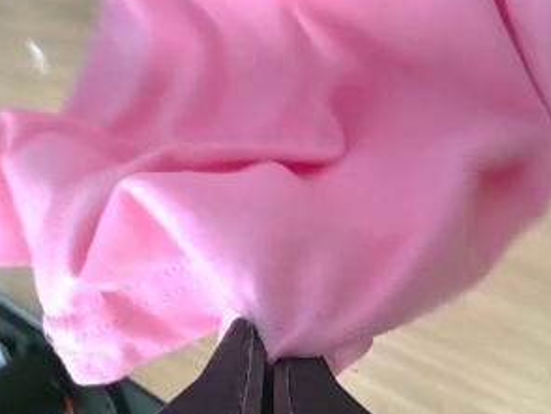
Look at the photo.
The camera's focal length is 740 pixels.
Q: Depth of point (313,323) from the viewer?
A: About 13.4 centimetres
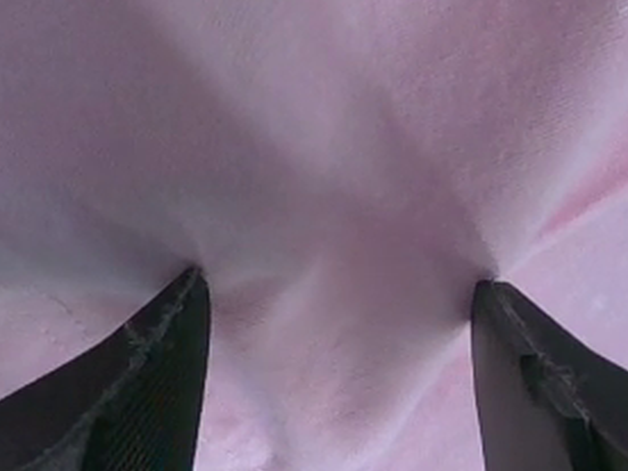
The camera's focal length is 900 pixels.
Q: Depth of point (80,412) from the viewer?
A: About 8.9 centimetres
